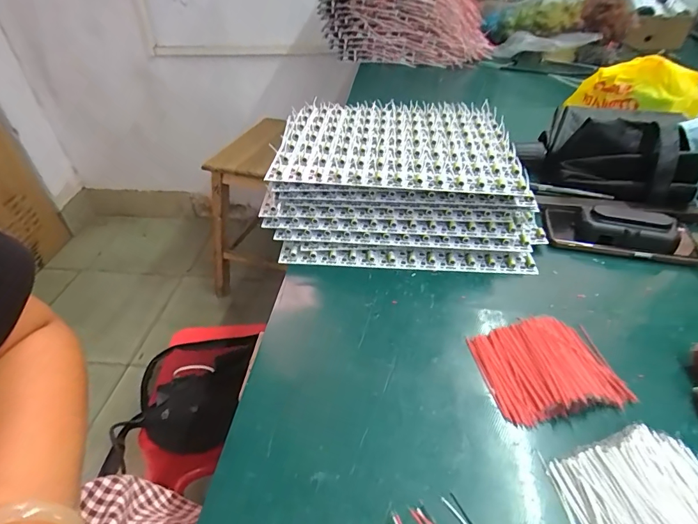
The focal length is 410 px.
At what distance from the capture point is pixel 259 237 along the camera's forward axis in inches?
50.90

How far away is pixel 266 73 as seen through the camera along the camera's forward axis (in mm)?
1320

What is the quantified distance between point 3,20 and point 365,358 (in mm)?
1720

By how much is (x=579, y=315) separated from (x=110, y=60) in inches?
64.69

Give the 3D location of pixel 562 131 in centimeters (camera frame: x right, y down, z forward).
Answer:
(31.0, -18.9, 59.9)

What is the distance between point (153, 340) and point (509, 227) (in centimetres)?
116.1

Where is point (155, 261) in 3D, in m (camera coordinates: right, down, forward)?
(-0.743, -0.004, 1.584)

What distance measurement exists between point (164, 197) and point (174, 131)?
0.30 metres

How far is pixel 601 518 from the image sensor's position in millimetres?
271

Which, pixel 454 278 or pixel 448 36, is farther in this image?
pixel 448 36

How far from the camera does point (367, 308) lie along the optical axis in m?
0.42

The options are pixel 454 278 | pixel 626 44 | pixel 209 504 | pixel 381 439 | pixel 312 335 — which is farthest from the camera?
pixel 626 44

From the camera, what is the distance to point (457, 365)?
1.201 ft

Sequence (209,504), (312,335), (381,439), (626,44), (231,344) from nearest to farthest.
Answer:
(209,504)
(381,439)
(312,335)
(231,344)
(626,44)

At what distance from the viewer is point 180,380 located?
0.68m

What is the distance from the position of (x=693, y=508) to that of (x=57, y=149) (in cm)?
202.3

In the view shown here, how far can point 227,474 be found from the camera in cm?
28.8

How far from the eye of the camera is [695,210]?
523 millimetres

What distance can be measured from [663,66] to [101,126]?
170.8cm

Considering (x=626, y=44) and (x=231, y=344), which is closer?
(x=231, y=344)

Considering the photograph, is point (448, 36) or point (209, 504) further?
point (448, 36)

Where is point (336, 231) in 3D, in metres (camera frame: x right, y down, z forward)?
(-0.014, -0.036, 0.474)

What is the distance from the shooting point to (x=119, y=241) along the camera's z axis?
1689 millimetres
